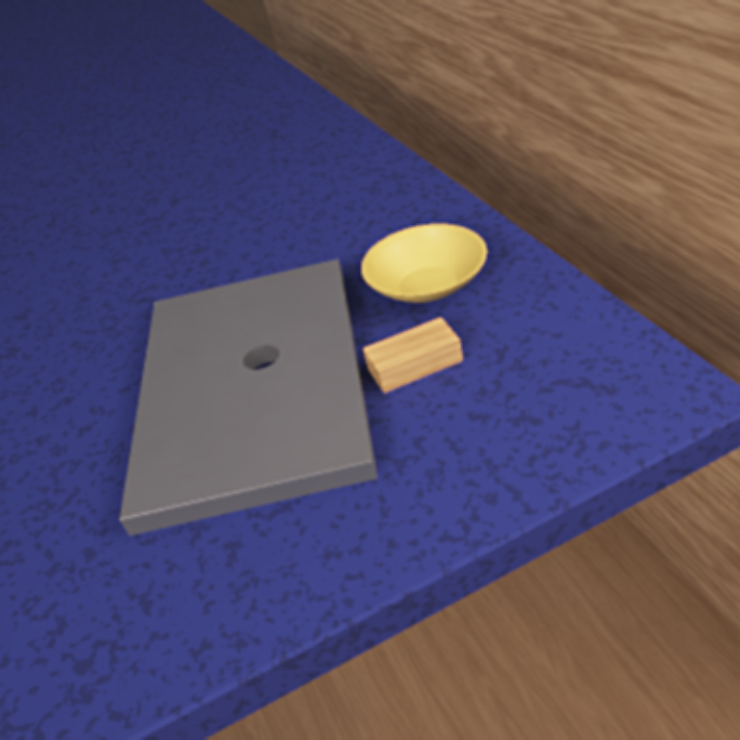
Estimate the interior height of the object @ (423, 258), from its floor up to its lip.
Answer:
~0.9 in.
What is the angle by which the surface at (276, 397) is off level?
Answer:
~0°.
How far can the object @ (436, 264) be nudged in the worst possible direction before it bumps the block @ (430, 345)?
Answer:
~0.7 in.
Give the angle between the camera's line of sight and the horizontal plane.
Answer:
~39°.
